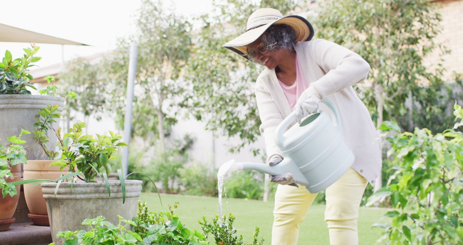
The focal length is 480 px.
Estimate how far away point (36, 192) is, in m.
2.137
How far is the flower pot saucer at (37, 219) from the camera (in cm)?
221.1
